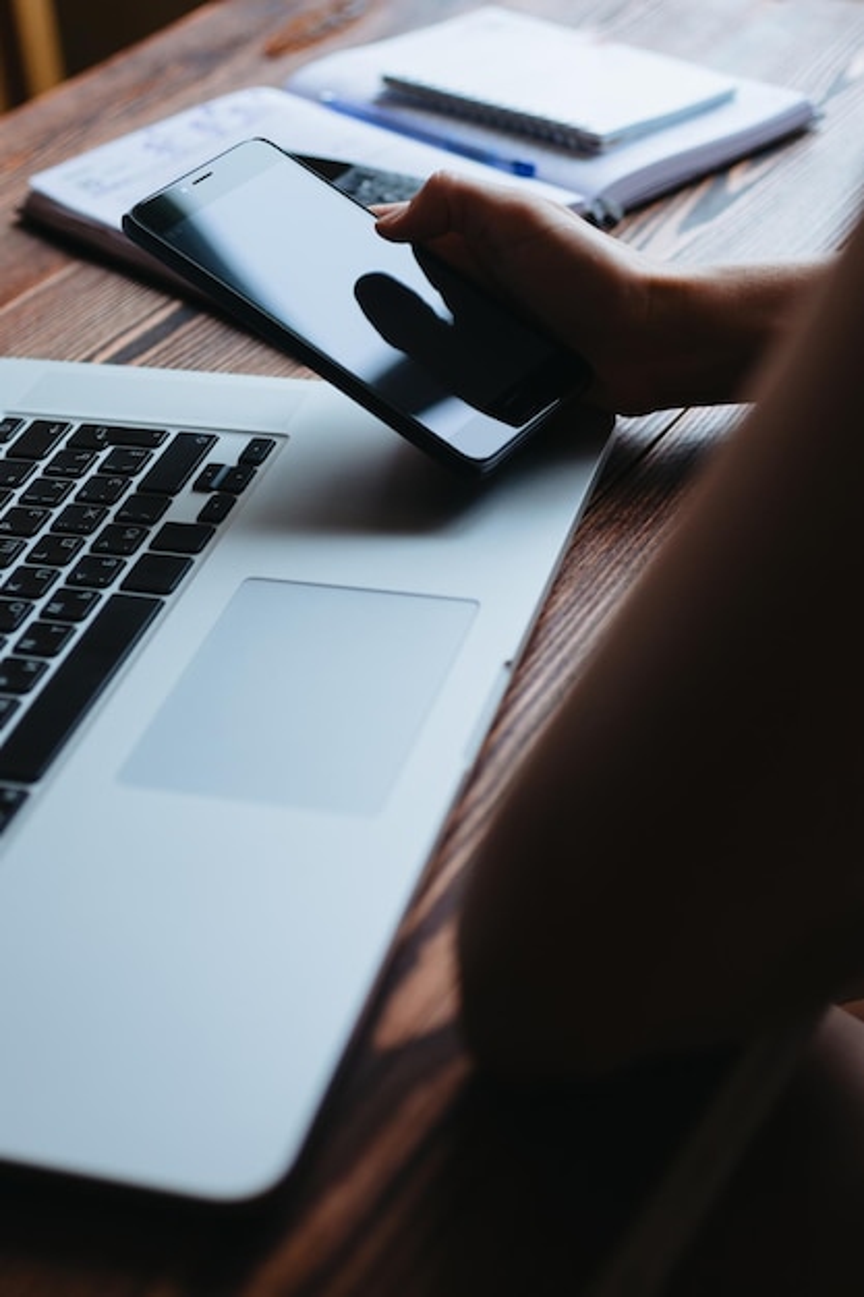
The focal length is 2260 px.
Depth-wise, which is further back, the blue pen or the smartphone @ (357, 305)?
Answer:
the blue pen
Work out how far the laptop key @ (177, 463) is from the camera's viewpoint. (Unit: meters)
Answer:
0.830 m
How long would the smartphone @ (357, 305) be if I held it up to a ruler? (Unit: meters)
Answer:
0.164 m
